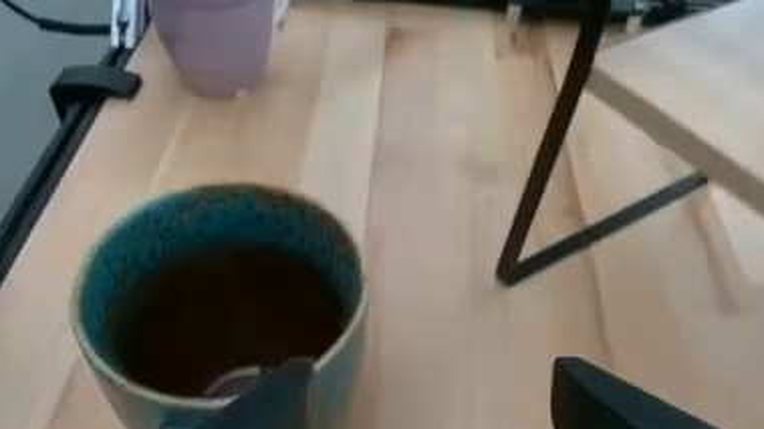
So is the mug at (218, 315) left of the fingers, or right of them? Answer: left
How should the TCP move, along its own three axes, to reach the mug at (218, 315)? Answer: 8.3 cm to the left / 6.6 cm down / 17.0 cm forward
